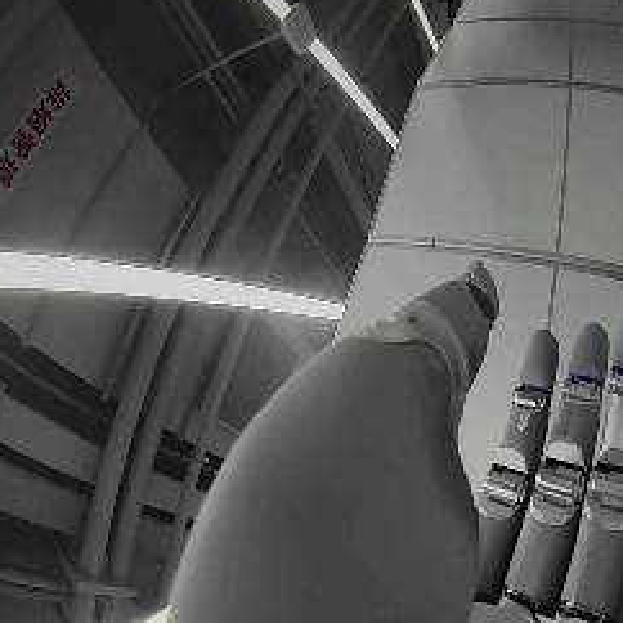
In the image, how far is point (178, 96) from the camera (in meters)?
2.33

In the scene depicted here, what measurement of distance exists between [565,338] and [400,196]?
2.909ft

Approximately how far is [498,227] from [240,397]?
240.1 cm

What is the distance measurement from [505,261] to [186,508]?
209.2cm

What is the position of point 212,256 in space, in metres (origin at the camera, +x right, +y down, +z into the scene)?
(-0.647, -0.294, 2.313)

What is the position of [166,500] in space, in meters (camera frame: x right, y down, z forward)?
(-1.085, 0.988, 2.292)

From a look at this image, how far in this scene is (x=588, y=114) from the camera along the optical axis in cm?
115.6

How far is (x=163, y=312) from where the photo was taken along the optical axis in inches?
77.68

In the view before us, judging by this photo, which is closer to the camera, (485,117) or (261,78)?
(485,117)

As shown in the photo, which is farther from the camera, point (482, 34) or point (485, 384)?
point (482, 34)

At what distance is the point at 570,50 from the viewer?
1.39 meters

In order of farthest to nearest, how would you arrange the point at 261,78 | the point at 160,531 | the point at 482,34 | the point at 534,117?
1. the point at 261,78
2. the point at 160,531
3. the point at 482,34
4. the point at 534,117

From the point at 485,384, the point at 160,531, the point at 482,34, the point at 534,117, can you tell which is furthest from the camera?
the point at 160,531

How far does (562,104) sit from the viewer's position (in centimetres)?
125.5

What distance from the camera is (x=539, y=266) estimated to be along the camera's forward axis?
40.65 inches

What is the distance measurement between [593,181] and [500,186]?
37.7 centimetres

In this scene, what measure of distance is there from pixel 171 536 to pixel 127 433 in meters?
0.64

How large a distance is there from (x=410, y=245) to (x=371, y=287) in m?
0.21

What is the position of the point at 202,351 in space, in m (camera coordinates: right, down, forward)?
(-0.752, 0.194, 2.407)

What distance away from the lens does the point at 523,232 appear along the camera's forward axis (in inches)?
43.93

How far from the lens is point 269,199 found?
2.82m

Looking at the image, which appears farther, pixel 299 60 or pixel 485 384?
pixel 299 60

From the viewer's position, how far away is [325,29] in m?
2.69
